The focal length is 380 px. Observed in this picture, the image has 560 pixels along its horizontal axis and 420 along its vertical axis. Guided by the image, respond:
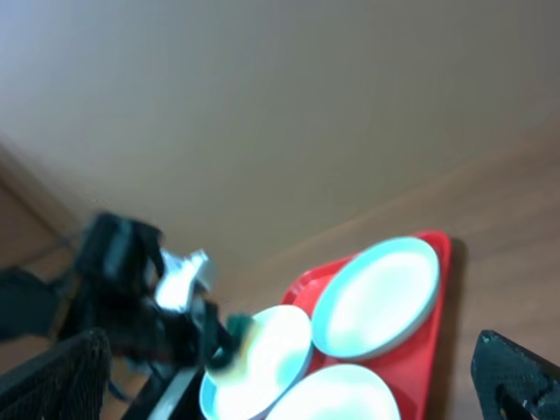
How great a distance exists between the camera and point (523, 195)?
0.427 metres

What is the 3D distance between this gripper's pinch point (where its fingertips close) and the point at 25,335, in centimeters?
28.7

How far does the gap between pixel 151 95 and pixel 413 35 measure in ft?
1.608

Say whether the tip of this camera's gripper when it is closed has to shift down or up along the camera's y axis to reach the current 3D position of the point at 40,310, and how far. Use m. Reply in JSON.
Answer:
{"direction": "down", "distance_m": 0.045}

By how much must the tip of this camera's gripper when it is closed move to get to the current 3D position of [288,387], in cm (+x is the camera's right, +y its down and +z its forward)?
(0.8, 17.0, 33.9)

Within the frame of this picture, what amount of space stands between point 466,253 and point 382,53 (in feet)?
0.986

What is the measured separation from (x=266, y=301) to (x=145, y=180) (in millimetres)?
422

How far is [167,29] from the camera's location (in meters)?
0.642

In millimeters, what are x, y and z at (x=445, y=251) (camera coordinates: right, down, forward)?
(191, 48, 432)

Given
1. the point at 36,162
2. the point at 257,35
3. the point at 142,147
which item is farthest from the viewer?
the point at 36,162

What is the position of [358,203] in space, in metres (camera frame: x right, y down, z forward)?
(0.147, -0.012, 0.702)

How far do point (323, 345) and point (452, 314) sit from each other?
15.9 centimetres

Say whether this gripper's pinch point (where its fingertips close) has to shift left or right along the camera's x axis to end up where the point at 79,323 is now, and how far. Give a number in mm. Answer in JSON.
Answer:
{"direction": "left", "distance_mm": 165}

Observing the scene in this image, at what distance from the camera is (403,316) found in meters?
0.412

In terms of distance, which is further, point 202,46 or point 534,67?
point 202,46

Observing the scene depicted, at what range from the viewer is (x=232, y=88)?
658mm

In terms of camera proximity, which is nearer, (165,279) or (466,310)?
(466,310)

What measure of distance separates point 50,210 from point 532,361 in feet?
4.102

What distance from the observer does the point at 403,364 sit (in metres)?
0.366

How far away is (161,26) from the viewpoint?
0.641 metres

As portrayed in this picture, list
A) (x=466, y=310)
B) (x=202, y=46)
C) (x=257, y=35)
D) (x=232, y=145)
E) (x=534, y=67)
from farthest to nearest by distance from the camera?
(x=232, y=145) > (x=202, y=46) > (x=257, y=35) > (x=534, y=67) > (x=466, y=310)

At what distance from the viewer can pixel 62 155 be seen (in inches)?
38.03

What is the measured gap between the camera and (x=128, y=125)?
31.91 inches

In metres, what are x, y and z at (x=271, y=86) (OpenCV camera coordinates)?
(-0.014, -0.205, 0.630)

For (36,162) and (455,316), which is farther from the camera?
(36,162)

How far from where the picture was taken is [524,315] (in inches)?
12.38

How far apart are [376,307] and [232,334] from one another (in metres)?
0.179
